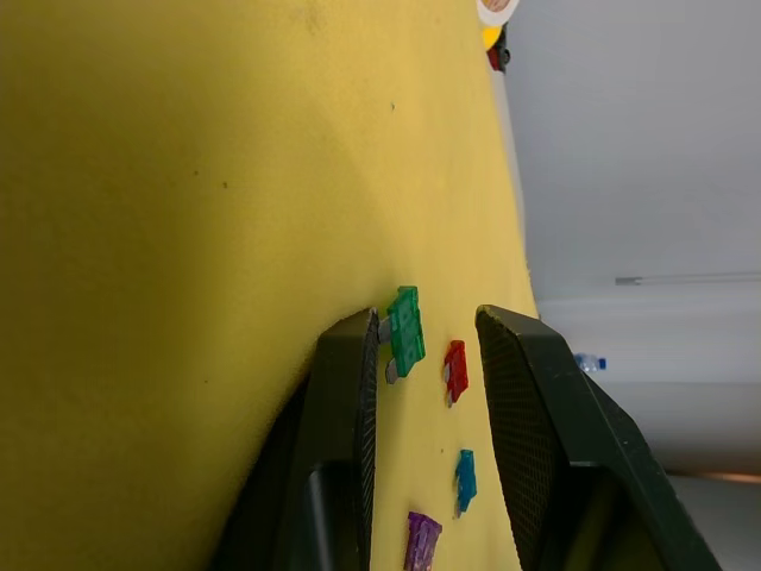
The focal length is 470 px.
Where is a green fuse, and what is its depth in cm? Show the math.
Position in the image: (400, 327)
Opposite edges: (396, 299), (405, 376)
Span in pixels = sqrt((405 - 396)^2 + (376 - 299)^2) = 78 px
True span ≈ 1.9 cm
Distance from the camera = focal length * true span / span in pixels = 470 * 1.9 / 78 = 11.4 cm
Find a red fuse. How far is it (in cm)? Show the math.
Position in the image: (456, 369)
Opposite edges: (452, 342), (458, 398)
Span in pixels = sqrt((458 - 452)^2 + (398 - 342)^2) = 56 px
True span ≈ 2.1 cm
Distance from the camera = focal length * true span / span in pixels = 470 * 2.1 / 56 = 17.6 cm
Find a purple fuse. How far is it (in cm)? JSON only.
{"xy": [423, 529], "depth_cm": 11.6}
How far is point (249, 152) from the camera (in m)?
0.069
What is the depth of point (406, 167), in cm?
12.9
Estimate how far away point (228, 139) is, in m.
0.065
